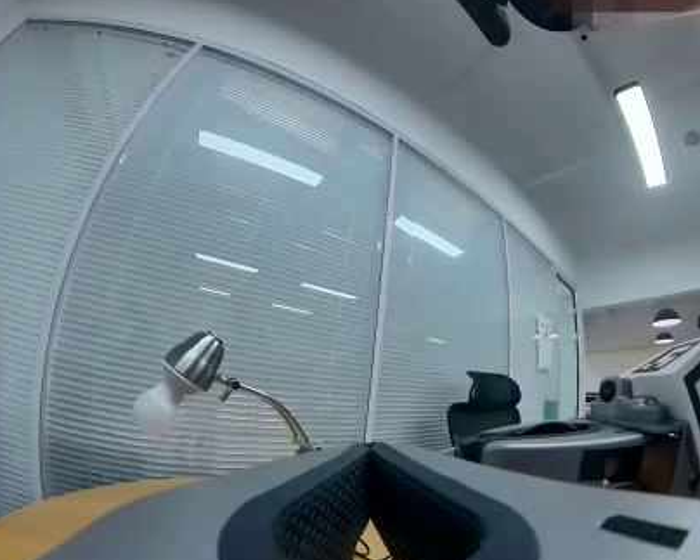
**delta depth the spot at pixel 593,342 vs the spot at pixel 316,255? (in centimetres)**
198

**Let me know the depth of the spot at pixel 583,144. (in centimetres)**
180

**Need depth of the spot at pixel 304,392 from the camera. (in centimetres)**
82

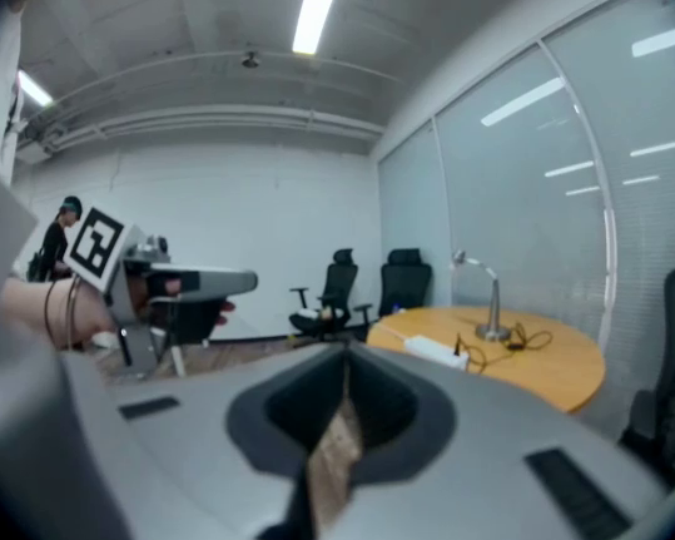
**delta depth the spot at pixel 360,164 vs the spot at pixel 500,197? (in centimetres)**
157

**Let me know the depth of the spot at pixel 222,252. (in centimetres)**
210

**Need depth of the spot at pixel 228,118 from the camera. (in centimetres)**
158

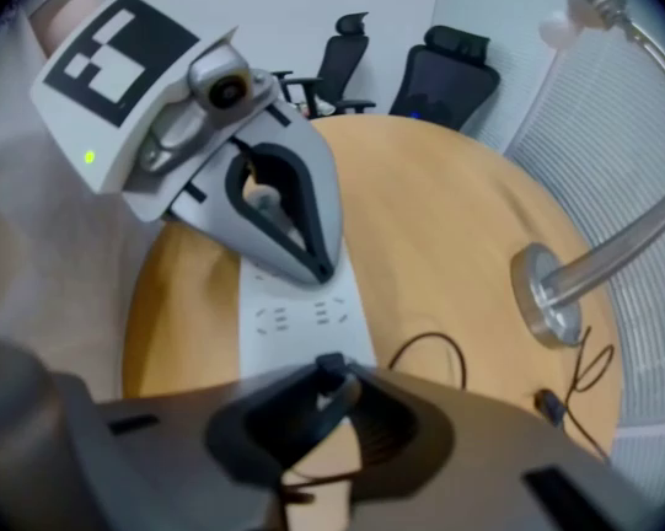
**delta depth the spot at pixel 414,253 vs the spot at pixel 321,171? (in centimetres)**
9

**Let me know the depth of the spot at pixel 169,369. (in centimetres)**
12

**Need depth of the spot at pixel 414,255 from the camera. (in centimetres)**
19

